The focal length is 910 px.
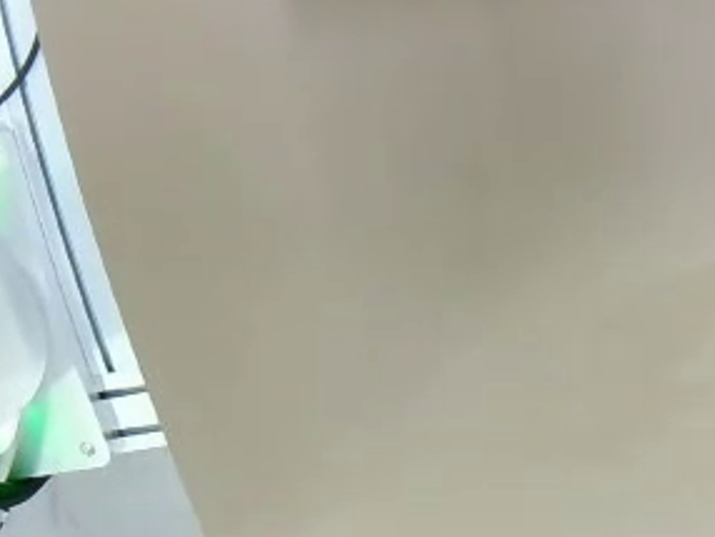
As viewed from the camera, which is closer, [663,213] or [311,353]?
[663,213]

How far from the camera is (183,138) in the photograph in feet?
1.212

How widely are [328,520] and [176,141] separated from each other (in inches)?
7.60

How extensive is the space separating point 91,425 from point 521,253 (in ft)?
1.144

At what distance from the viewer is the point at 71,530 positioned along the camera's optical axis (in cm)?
161.7

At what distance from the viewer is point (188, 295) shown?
392mm

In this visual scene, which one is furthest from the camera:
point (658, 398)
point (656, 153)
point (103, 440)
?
point (103, 440)

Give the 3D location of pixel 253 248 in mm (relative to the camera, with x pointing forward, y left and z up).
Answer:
(380, 44, 9)

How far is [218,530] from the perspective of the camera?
43.0 cm

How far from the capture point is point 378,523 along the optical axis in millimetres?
417

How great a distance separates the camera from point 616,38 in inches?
13.13

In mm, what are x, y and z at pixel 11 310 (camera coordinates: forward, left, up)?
(534, 218, -21)

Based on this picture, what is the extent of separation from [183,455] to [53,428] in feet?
0.698

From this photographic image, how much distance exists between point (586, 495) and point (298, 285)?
166 millimetres

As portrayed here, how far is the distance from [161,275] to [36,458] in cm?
27.7

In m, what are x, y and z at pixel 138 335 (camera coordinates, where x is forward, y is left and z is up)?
(0.401, 0.100, -0.029)

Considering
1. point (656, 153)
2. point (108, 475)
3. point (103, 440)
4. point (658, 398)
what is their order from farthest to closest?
point (108, 475) → point (103, 440) → point (658, 398) → point (656, 153)

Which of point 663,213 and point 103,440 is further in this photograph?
point 103,440

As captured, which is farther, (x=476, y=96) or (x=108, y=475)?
(x=108, y=475)

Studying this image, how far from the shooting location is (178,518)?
156.3 cm

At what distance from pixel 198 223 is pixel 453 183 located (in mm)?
109

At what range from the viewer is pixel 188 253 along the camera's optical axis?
0.385 meters

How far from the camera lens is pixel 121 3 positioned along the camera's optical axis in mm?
354
